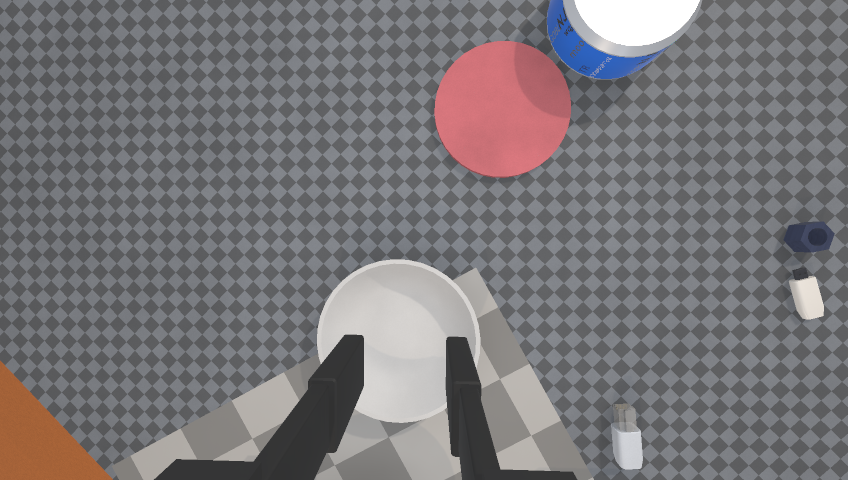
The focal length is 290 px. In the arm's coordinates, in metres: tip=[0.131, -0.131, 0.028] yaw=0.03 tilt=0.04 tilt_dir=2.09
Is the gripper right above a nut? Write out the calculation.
Nut: at (815, 237)
Going straight down, the gripper lands at: (420, 302)
Error right in the picture ≈ 0.274 m
Error up in the picture ≈ 0.052 m
Picture right, in the arm's axes = (cos(yaw), sin(yaw)) = (cos(0.03), sin(0.03)) = (1.000, 0.030)
Picture up, in the arm's axes = (-sin(yaw), cos(yaw)) = (-0.030, 1.000)
Move = error right * picture right + error up * picture up = 0.274 * (1.000, 0.030) + 0.052 * (-0.030, 1.000) = (0.272, 0.060) m
Goal = tip + move = (0.131, -0.131) + (0.272, 0.060) = (0.403, -0.071) m
Distance to move = sqrt(0.272^2 + 0.060^2) = 0.279 m
Lined up (within 0.02 m)? 0.279 >= 0.02, so no
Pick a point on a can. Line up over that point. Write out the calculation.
Can: at (616, 33)
Going straight down, the gripper lands at: (420, 302)
Error right in the picture ≈ 0.118 m
Error up in the picture ≈ 0.174 m
Picture right, in the arm's axes = (cos(yaw), sin(yaw)) = (cos(0.03), sin(0.03)) = (1.000, 0.030)
Picture up, in the arm's axes = (-sin(yaw), cos(yaw)) = (-0.030, 1.000)
Move = error right * picture right + error up * picture up = 0.118 * (1.000, 0.030) + 0.174 * (-0.030, 1.000) = (0.113, 0.178) m
Goal = tip + move = (0.131, -0.131) + (0.113, 0.178) = (0.244, 0.047) m
Distance to move = sqrt(0.113^2 + 0.178^2) = 0.211 m
Lined up to begin with (within 0.02 m)? 0.211 >= 0.02, so no
